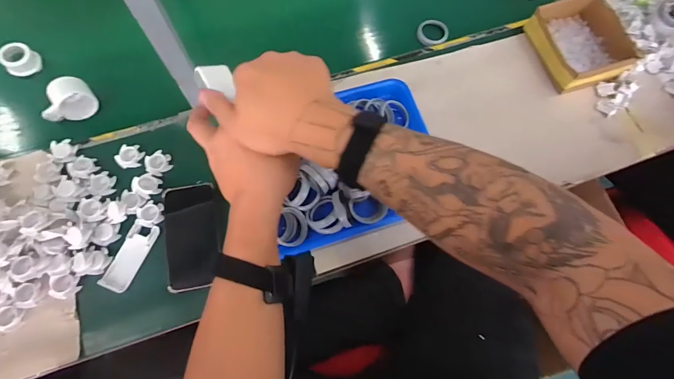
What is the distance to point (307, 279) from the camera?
0.392 metres

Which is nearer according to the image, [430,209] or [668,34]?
[430,209]

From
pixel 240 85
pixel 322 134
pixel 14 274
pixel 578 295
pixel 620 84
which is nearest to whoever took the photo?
pixel 578 295

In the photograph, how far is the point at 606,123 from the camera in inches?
26.79

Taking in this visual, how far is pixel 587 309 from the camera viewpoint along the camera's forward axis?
217 millimetres

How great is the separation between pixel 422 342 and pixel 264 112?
51.5 centimetres

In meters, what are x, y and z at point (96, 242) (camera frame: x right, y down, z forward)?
(-0.373, 0.082, 0.541)

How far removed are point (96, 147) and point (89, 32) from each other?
21.48 inches

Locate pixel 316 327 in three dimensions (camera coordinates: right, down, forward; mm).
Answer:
(-39, 273, 674)

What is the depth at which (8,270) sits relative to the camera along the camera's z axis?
0.497m

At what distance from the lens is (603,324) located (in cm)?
20.8

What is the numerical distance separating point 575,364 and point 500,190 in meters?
0.128

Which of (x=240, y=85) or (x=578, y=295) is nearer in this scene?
(x=578, y=295)

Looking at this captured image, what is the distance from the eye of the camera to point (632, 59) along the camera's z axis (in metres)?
0.665

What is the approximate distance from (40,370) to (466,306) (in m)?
0.649

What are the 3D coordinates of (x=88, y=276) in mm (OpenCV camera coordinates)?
(-383, 135, 536)

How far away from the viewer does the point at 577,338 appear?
8.85 inches

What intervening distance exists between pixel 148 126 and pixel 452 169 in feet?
1.857

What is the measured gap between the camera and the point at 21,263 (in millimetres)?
504

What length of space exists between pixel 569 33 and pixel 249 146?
2.511ft

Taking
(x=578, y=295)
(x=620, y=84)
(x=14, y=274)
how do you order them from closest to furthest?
(x=578, y=295)
(x=14, y=274)
(x=620, y=84)

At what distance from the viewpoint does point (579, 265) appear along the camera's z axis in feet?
0.739

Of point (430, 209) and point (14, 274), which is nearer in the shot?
point (430, 209)
